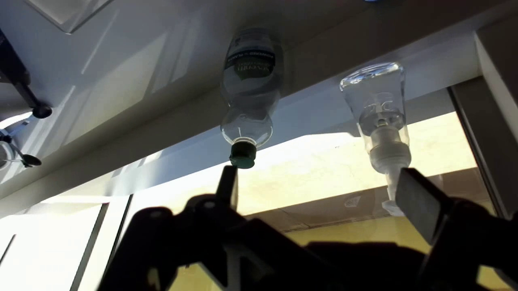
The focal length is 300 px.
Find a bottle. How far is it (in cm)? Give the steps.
Location: (254, 63)
Endpoints: (222, 93), (277, 102)
Size in the image = √((277 - 222)² + (102 - 93)²) = 56 px
Actual size ≈ 7.4 cm
Distance from the camera = focal length · actual size / size in the image = 300 · 7.4 / 56 = 39.6 cm
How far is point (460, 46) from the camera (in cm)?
34.2
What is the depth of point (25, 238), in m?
1.136
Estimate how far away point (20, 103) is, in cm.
62.6
